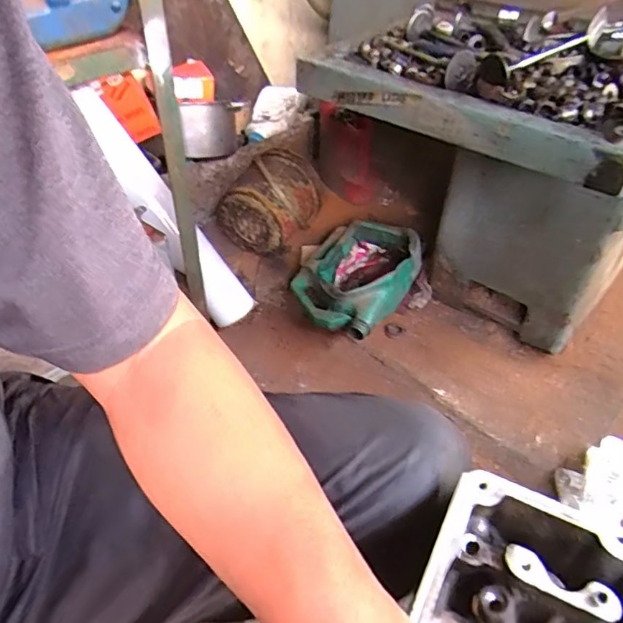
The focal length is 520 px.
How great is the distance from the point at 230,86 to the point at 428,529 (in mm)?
1224

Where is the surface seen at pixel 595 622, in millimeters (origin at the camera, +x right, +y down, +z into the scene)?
(146, 160, 248)

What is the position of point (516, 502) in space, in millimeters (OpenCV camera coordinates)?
(121, 113, 294)

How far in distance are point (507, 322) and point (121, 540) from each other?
37.19 inches

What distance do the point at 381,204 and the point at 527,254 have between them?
1.988ft

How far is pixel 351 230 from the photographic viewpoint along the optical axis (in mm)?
1221

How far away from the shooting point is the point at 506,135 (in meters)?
0.512

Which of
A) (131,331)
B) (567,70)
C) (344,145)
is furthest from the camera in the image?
(344,145)

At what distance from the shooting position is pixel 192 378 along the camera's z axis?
26.9 cm

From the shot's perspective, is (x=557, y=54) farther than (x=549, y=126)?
Yes

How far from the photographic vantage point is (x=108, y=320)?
26.2cm

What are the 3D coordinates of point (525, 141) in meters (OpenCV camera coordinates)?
(0.207, -0.164, 0.499)

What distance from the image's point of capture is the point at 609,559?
0.278 m

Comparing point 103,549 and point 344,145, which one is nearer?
point 103,549

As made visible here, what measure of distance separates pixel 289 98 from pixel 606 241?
3.286 feet

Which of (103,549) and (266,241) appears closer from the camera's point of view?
(103,549)

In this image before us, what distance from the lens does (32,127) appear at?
8.81 inches

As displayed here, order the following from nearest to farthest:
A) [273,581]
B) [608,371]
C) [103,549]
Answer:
[273,581]
[103,549]
[608,371]

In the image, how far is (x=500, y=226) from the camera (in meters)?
0.992

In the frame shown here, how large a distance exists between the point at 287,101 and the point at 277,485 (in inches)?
58.30

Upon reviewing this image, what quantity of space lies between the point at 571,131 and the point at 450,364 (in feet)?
2.128

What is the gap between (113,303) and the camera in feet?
0.855

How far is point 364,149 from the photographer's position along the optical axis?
1417 millimetres
